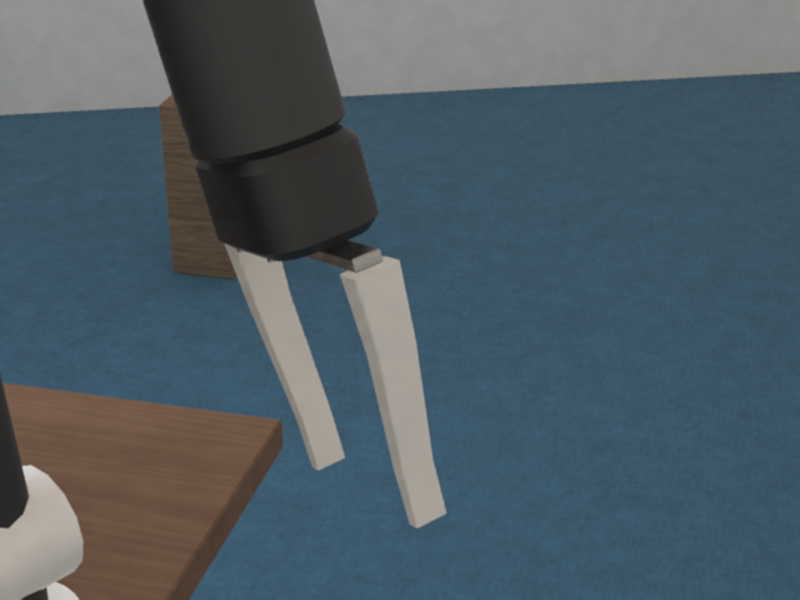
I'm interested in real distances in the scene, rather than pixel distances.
Please estimate how far the point at <679, 50> lies from the point at <147, 580>.

3.284 m

Okay, the point at <679, 50> versus the point at <381, 408>: which one's closer to the camera?

the point at <381, 408>

distance camera the point at <12, 543>

0.990 m

what is distance between the point at <381, 408> and the point at <772, 133>

3.344 m

Answer this for the image: the point at <118, 142> closer to the camera than the point at <147, 580>? Reply YES or NO.

NO

